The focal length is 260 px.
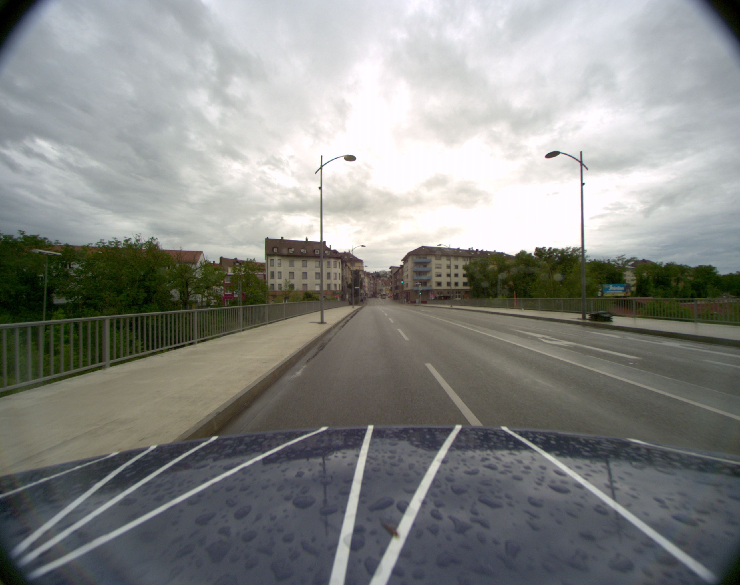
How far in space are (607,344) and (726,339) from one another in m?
3.30

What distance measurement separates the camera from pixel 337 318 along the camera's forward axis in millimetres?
17676

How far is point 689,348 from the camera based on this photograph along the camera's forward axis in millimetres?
7279

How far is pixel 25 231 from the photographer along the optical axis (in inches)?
1372

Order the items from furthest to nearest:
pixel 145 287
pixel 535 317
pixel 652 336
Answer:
pixel 145 287
pixel 535 317
pixel 652 336

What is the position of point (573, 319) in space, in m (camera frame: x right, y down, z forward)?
(11.01, 1.31, 14.18)

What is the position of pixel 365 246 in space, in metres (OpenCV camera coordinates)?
(-0.78, -6.71, 35.65)

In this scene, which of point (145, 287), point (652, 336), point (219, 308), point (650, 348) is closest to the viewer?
point (650, 348)

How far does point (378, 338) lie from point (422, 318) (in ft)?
26.8

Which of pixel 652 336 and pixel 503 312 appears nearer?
pixel 652 336

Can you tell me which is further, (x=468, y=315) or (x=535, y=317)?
(x=468, y=315)

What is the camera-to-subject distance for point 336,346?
8733mm

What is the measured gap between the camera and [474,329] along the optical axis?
11.4 m

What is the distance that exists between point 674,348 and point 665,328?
12.2 ft

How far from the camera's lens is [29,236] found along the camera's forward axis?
114 feet

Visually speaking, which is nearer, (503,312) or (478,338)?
(478,338)

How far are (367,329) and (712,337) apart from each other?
11919mm

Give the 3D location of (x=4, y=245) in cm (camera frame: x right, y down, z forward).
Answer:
(-5227, -707, 3696)

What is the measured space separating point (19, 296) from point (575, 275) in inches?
2847

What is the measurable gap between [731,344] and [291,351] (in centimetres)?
1243

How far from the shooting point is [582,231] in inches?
518

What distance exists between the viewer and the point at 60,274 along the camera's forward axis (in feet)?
126

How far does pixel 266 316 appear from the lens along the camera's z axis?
12061mm
